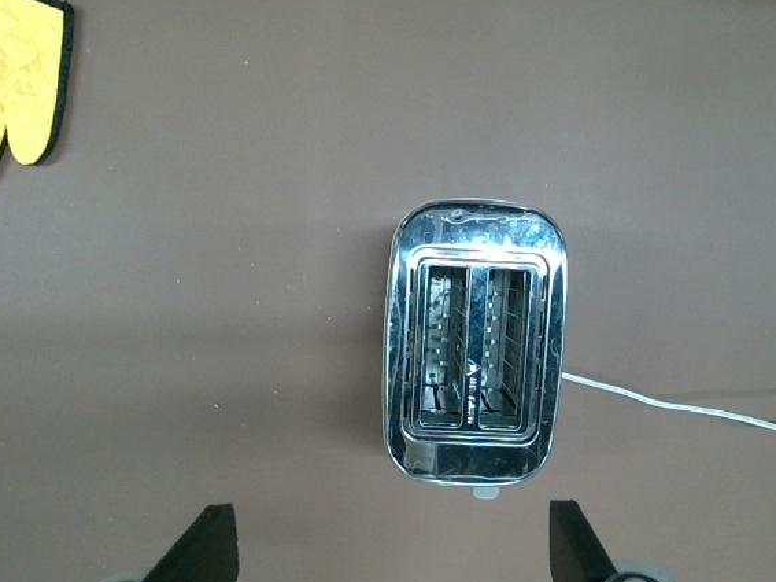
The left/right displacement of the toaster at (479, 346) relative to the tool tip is 5.8 centimeters right.
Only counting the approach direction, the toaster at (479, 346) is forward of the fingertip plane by 30.1 centimeters.
